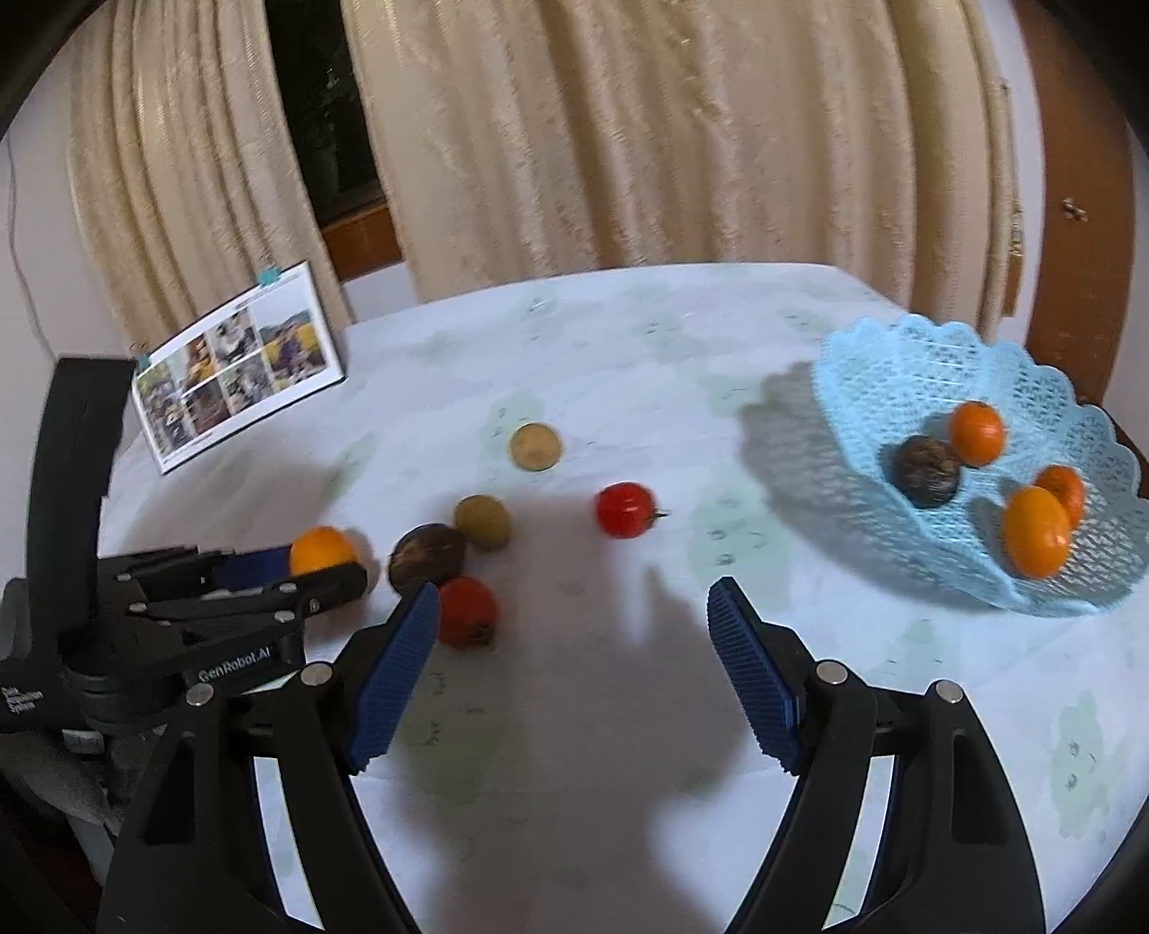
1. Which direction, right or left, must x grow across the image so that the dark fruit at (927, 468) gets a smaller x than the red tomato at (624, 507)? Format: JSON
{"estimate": "left"}
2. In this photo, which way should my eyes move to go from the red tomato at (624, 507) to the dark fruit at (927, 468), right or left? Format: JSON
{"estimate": "right"}
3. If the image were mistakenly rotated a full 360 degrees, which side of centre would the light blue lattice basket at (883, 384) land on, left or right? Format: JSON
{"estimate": "right"}
